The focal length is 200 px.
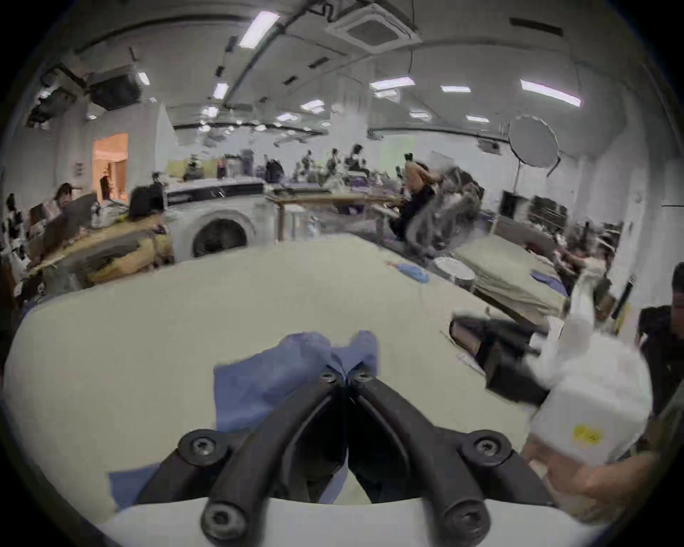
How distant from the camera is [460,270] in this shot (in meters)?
1.236

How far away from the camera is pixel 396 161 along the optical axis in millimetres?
4453

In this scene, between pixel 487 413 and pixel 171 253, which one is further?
pixel 171 253

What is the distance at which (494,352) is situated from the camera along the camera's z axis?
13.5 cm

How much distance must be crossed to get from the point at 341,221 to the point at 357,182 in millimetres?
1981

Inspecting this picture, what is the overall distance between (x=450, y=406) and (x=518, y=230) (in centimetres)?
325.6

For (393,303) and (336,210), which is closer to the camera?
(393,303)

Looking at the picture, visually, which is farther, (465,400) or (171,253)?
(171,253)

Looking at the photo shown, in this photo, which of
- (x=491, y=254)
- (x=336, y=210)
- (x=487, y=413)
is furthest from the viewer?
(x=336, y=210)

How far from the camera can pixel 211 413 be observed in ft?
0.779

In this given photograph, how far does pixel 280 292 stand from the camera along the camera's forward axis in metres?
0.578

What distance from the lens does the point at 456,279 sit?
1.144 metres

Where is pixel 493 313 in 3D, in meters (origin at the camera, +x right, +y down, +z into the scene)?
(0.531, 0.140, 0.579)

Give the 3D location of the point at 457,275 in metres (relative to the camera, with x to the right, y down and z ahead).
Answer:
(0.739, 0.006, 1.166)

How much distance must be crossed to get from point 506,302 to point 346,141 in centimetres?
637.0

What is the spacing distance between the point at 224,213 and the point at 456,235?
2145mm

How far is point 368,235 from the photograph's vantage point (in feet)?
5.209

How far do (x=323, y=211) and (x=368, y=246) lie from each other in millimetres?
3598

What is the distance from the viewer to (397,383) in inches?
13.69

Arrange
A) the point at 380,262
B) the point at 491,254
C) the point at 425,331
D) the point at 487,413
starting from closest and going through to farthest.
1. the point at 487,413
2. the point at 425,331
3. the point at 380,262
4. the point at 491,254

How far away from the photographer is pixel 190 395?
0.252m

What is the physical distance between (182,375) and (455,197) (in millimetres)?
2098

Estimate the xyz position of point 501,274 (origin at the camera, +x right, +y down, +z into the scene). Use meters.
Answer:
(1.209, -0.001, 1.238)
